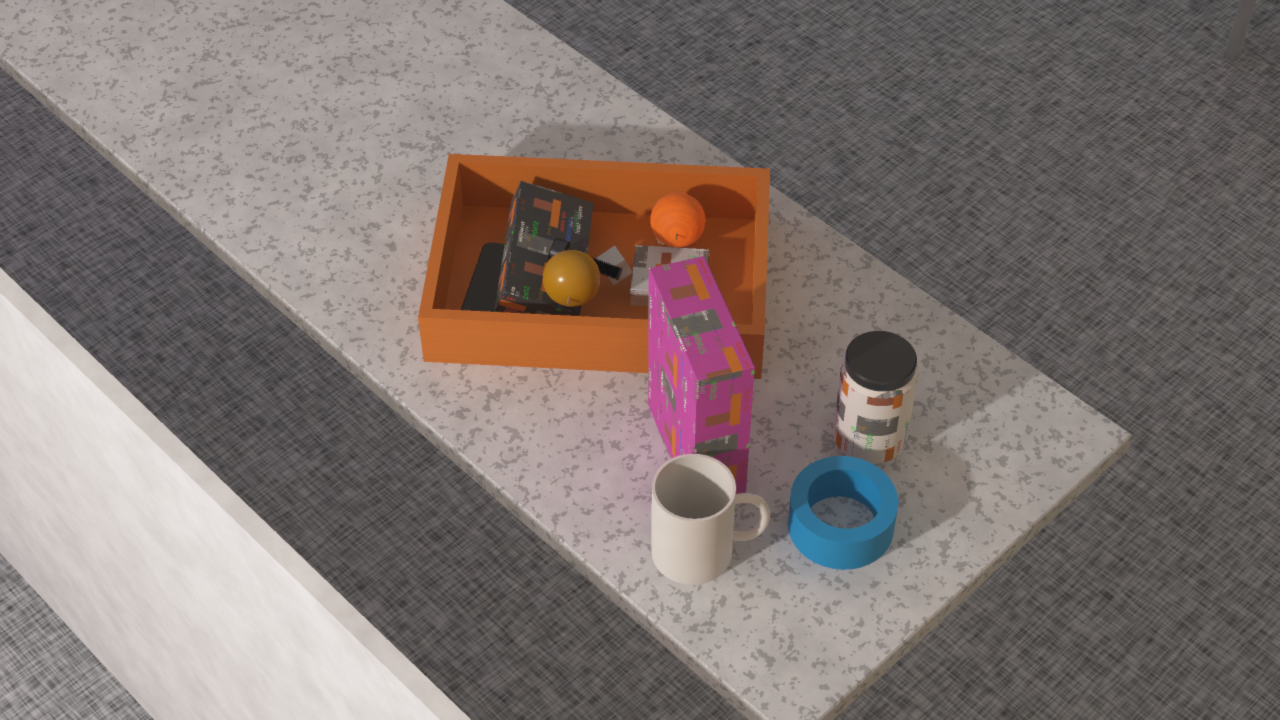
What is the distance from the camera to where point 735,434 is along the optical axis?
6.478ft

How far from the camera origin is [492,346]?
2.167 m

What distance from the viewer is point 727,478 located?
1962 millimetres

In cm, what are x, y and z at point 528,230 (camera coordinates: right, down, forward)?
(-12.8, -14.9, 224.0)

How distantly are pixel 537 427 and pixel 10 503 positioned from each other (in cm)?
95.3

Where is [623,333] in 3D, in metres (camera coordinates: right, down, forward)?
(-0.018, -0.029, 2.136)

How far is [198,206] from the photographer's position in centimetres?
235.5

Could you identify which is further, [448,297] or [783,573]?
[448,297]

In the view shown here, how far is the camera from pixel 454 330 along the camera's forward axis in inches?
84.68

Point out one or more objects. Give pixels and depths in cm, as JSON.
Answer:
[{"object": "cube", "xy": [616, 260], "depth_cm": 222.5}, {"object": "mug", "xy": [697, 498], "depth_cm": 202.2}]

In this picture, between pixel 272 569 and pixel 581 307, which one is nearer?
pixel 272 569

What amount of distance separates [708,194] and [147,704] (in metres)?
1.132

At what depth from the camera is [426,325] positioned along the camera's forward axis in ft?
7.046

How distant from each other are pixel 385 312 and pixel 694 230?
36.8 centimetres

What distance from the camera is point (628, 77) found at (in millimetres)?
3683

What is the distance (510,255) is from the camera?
7.241 ft

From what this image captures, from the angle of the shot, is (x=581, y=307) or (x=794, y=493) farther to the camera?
(x=581, y=307)

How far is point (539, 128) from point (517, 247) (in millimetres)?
279
